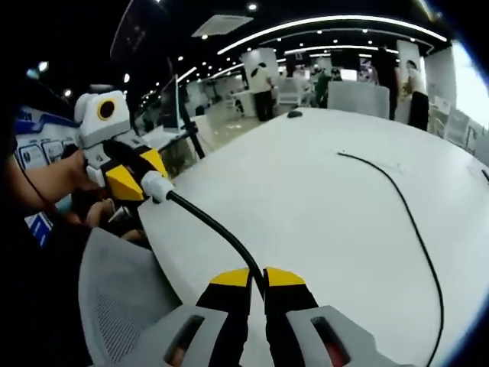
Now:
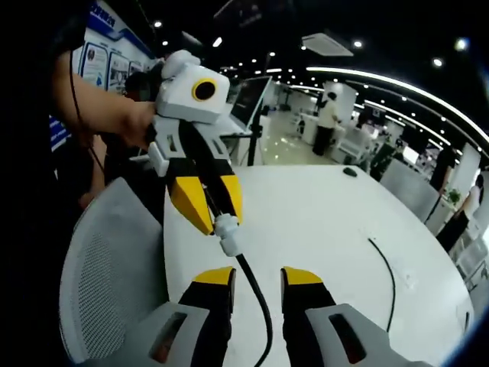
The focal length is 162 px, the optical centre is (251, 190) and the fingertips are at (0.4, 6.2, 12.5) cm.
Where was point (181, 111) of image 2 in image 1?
[98, 134]
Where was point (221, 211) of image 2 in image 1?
[144, 174]
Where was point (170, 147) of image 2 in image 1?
[99, 161]
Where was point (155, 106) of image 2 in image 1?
[82, 146]
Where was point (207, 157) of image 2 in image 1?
[128, 152]
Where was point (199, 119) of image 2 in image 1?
[115, 133]
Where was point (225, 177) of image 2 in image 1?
[144, 154]
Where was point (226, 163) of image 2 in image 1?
[144, 146]
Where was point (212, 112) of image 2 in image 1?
[120, 121]
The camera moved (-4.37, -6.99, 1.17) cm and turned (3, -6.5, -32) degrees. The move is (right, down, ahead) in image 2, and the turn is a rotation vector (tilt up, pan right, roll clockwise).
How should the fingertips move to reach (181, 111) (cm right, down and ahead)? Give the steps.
In image 1: (98, 134)
Lens distortion: too large to triangulate
Estimated depth ≈ 14.5 cm
Right of the camera ≈ -7.4 cm
Down from the camera ≈ -8.3 cm
From the fingertips = (right, down, depth) - fingertips = (-7.4, -8.3, 14.5) - (0.4, 6.2, 12.5) = (-7.8, -14.5, 2.0) cm
Between the fingers? no
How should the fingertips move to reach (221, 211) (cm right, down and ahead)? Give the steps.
In image 1: (144, 174)
Lens distortion: too large to triangulate
Estimated depth ≈ 14.2 cm
Right of the camera = (x - centre x) × depth / focal length = (221 - 251) × 14.2 / 162 = -2.6 cm
Down from the camera = (y - centre y) × depth / focal length = (211 - 190) × 14.2 / 162 = 1.8 cm
From the fingertips = (right, down, depth) - fingertips = (-2.6, 1.8, 14.2) - (0.4, 6.2, 12.5) = (-3.0, -4.4, 1.7) cm
Between the fingers? no
